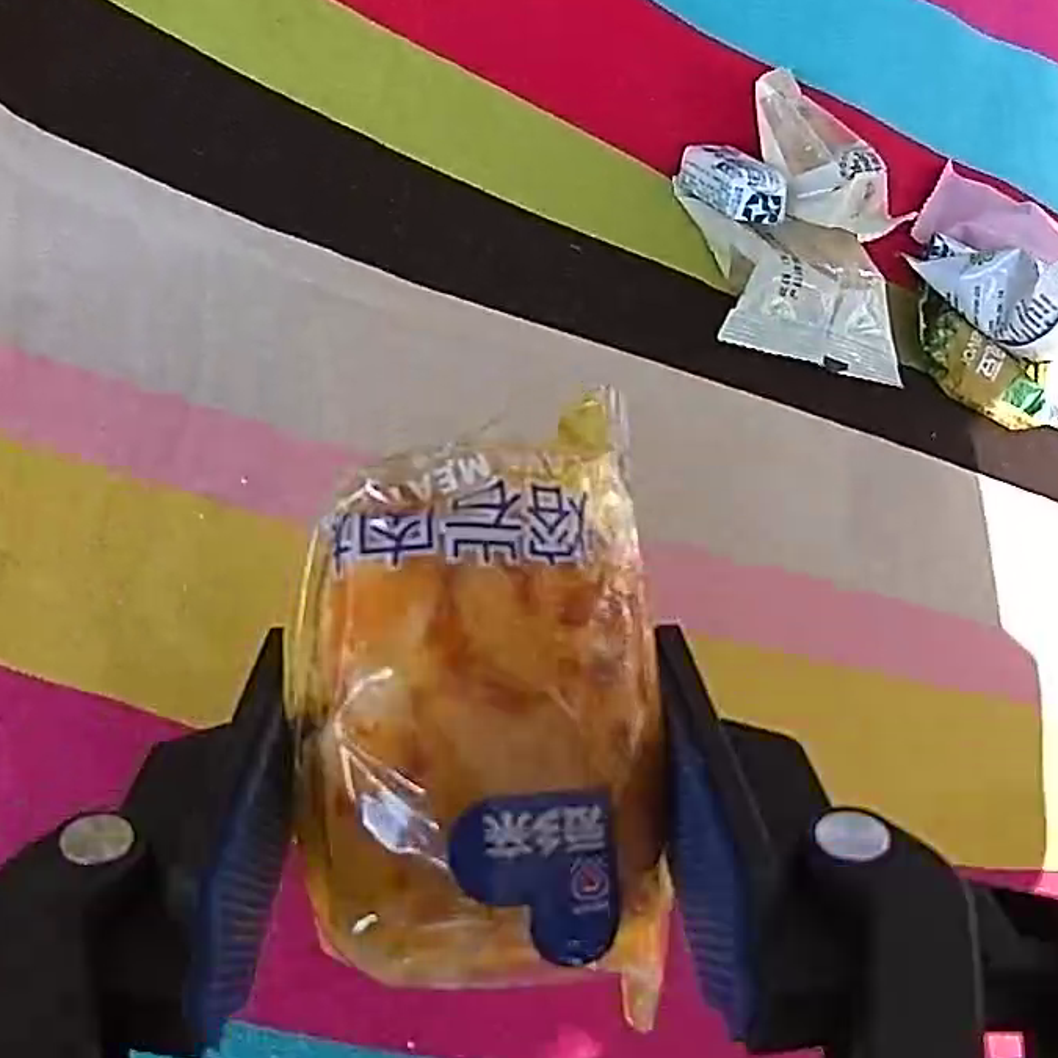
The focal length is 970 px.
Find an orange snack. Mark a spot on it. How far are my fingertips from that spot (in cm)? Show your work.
Where the fingertips would meet: pixel (479, 670), depth ≈ 13.1 cm
Orange snack: pixel (474, 718), depth ≈ 8.8 cm
Forward = object depth - fingertip depth = 8.8 - 13.1 = -4.3 cm
Right of the fingertips ≈ 0.0 cm
Down from the fingertips ≈ -0.7 cm
Distance = sqrt(forward^2 + right^2 + down^2) = sqrt((-4.3)^2 + 0.0^2 + (-0.7)^2) = 4.4 cm
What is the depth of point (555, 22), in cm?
29.7
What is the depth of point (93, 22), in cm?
22.0
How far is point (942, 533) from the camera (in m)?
0.233
